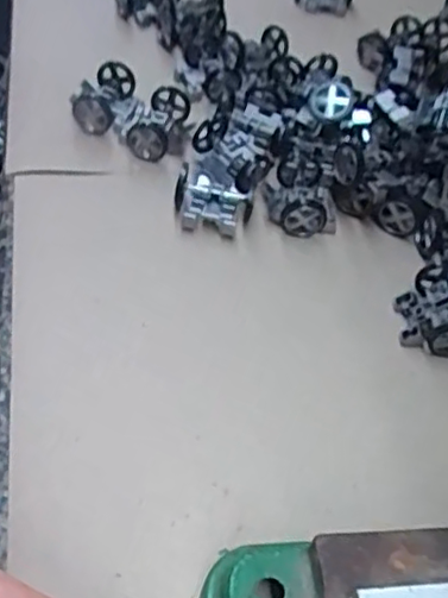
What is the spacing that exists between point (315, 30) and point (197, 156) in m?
0.233

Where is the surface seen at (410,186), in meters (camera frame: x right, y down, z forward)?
(0.112, -0.067, 0.454)

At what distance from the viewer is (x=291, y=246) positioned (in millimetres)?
453

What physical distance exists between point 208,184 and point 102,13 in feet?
0.735

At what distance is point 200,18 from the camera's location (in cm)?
56.4

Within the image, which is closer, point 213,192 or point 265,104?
point 213,192

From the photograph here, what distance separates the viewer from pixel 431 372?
407mm

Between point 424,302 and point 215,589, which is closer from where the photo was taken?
point 215,589

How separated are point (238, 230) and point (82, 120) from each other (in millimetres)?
131

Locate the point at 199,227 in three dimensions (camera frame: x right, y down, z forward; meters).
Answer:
(-0.015, -0.043, 0.444)

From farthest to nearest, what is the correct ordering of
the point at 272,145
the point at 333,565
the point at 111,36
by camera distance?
the point at 111,36
the point at 272,145
the point at 333,565

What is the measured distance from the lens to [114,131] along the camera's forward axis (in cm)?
48.6

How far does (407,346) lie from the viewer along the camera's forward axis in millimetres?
411

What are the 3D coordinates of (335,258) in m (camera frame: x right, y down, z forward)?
(0.067, -0.024, 0.451)

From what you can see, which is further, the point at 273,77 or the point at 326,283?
the point at 273,77

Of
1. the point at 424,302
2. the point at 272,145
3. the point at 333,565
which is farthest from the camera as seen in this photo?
the point at 272,145

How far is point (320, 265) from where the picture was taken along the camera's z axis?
44.6 cm

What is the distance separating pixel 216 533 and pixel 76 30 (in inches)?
17.54

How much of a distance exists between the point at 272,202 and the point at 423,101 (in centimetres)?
13.4

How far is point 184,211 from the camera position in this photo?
44.4 cm

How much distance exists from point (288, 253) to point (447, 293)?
0.096 meters

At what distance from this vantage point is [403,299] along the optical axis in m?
0.421

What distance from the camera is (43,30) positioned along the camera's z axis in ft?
2.041
